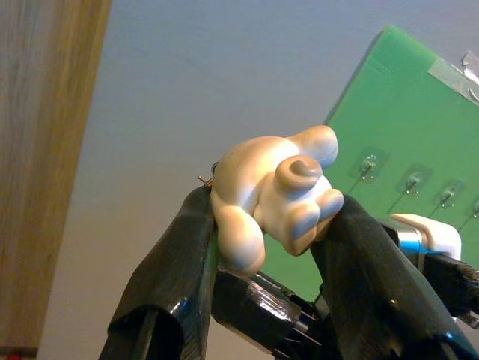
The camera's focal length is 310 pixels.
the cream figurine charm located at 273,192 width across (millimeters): 34
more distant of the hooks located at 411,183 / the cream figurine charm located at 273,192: hooks
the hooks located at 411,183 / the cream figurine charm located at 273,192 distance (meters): 0.463
